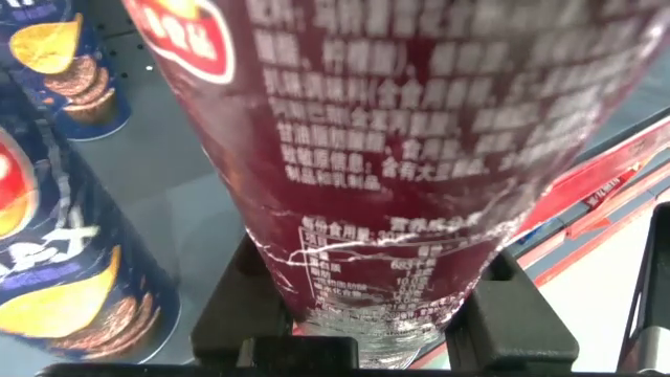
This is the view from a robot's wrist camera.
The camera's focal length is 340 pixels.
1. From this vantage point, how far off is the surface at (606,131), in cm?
35.7 centimeters
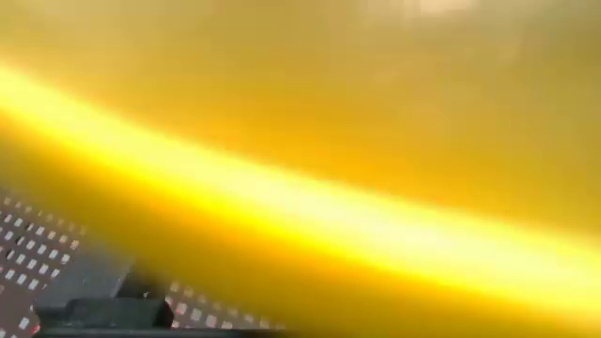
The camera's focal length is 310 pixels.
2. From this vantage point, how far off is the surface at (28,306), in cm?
19.9 centimeters
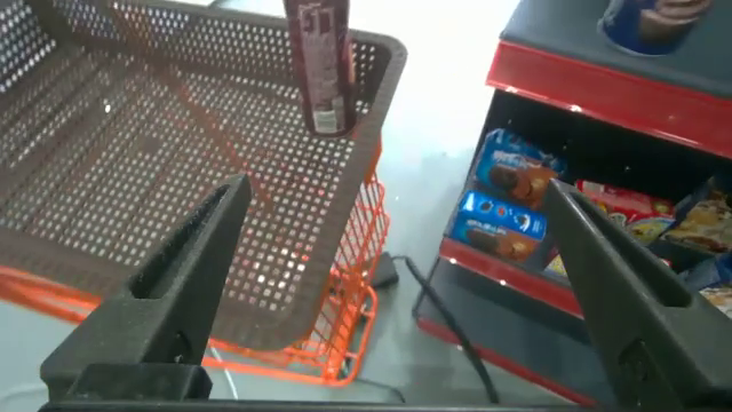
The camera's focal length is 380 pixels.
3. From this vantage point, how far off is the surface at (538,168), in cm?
64.6 centimeters
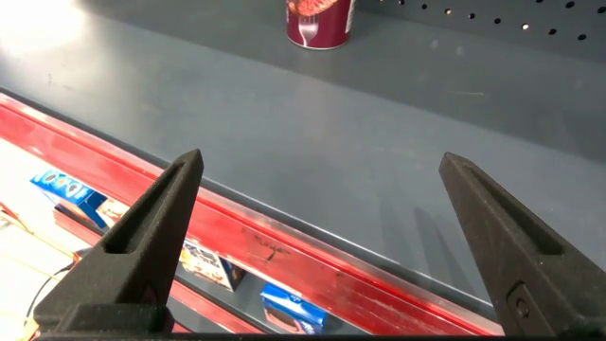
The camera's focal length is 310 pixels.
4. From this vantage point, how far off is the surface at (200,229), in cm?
20.8 centimeters
